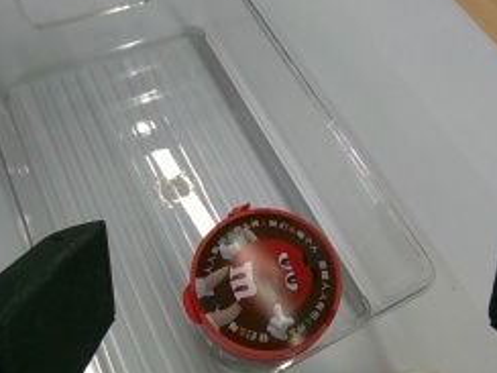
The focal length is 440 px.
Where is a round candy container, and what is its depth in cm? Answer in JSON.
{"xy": [263, 292], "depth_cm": 18.0}
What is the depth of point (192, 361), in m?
0.240
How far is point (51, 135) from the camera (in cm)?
29.0
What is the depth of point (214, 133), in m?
0.304
